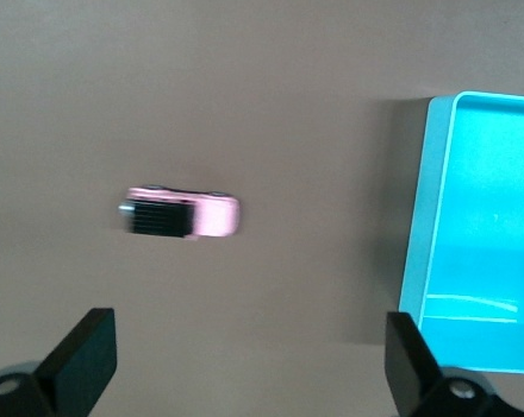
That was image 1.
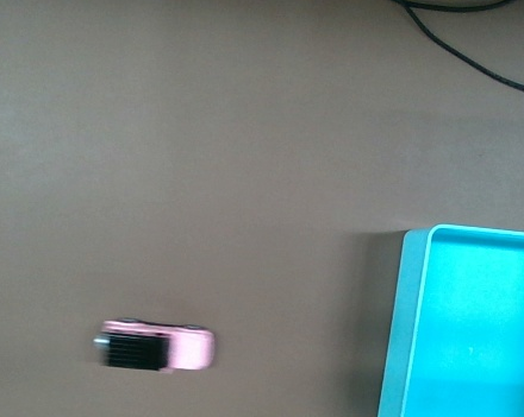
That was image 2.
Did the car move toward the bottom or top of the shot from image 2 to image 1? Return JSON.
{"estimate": "top"}

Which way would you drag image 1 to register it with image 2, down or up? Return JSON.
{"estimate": "down"}

